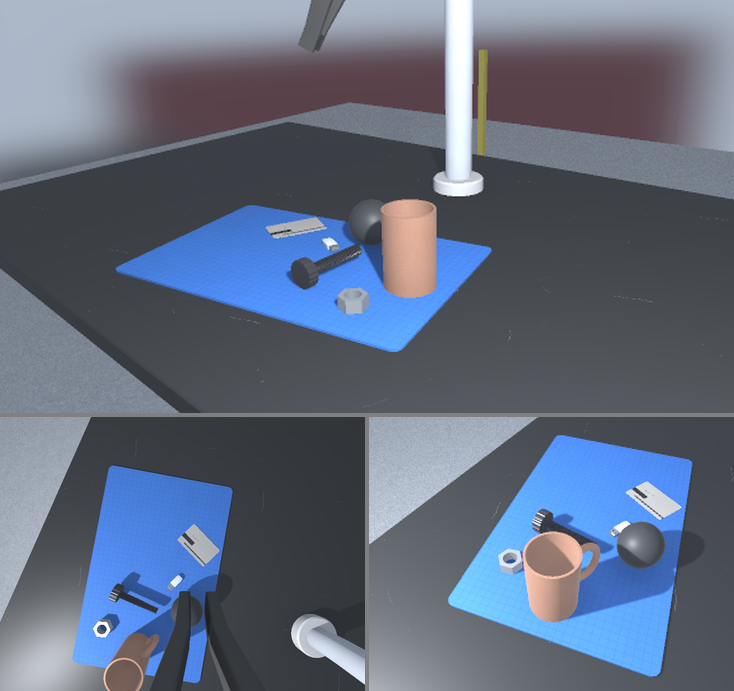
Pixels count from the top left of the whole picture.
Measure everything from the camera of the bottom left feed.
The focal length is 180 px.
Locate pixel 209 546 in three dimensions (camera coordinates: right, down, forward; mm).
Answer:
(62, -16, 416)

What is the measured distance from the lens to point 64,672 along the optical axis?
40.7 centimetres

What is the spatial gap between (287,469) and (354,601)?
0.346 m

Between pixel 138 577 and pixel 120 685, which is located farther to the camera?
pixel 138 577

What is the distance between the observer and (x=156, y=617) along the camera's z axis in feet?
1.348

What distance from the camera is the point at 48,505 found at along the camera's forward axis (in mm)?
1343

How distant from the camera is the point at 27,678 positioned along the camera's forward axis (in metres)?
0.405

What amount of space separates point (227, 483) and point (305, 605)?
0.334m

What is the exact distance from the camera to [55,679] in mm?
406

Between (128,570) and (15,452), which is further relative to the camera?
(15,452)

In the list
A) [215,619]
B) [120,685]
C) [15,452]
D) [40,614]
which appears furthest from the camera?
[15,452]

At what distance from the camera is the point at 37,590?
0.410m

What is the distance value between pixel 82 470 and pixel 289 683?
2.234 feet

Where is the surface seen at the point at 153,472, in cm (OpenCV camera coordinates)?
(-6.8, -18.8, 42.1)

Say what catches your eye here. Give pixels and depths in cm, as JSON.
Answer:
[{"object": "mug", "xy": [127, 670], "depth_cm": 37.2}, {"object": "bolt", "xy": [120, 594], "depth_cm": 38.5}, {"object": "card", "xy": [198, 545], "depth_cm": 41.6}, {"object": "plug", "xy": [174, 582], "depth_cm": 40.6}, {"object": "ball", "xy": [195, 611], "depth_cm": 35.1}, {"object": "nut", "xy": [99, 630], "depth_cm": 39.9}]

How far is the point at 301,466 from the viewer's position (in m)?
0.429

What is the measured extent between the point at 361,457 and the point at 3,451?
80.46 inches

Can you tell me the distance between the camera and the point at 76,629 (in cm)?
41.0
